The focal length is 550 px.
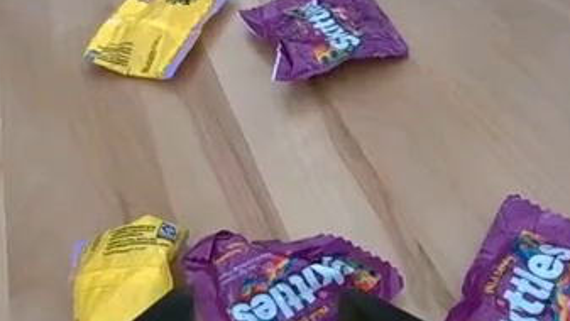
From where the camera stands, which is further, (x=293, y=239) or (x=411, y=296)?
(x=293, y=239)

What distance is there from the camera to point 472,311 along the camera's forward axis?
0.628 feet

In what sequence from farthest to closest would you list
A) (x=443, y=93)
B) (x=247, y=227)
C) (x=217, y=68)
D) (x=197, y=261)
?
(x=217, y=68)
(x=443, y=93)
(x=247, y=227)
(x=197, y=261)

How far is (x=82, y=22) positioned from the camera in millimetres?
389

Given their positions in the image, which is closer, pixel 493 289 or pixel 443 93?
pixel 493 289

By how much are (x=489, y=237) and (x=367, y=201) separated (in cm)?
5.1

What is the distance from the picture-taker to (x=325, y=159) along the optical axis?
0.872ft

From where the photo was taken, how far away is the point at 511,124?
0.26 m

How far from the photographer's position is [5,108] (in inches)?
13.75

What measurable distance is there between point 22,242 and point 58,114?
3.64 inches

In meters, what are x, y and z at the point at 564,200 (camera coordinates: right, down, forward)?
(0.108, 0.016, 0.228)

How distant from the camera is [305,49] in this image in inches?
11.75

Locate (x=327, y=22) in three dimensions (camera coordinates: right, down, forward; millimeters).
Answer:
(22, -75, 312)

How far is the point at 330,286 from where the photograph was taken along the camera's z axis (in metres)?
0.21

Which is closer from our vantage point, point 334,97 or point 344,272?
point 344,272

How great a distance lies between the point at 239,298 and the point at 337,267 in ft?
0.14

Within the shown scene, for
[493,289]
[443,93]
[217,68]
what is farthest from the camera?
[217,68]

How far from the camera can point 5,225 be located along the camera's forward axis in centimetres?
28.6

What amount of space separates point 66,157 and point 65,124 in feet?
0.09

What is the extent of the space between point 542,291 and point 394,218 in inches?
2.47

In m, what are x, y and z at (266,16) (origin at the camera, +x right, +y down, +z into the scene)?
(-0.012, -0.085, 0.333)

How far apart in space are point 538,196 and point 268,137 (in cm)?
12.4

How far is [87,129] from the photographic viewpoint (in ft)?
1.05
